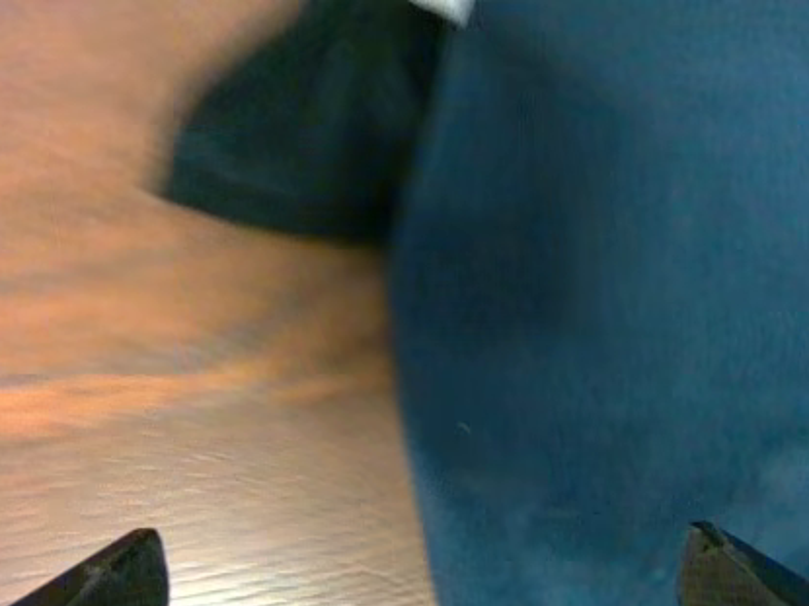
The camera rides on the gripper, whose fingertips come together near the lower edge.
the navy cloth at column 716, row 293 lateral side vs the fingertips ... right
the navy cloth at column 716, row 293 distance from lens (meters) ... 0.187
